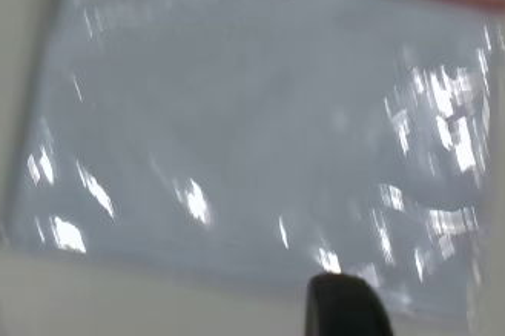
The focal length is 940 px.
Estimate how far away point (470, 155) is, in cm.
63.8
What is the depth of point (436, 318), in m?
0.62
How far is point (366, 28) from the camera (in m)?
0.63
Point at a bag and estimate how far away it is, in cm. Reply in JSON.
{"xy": [257, 117], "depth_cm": 60.8}
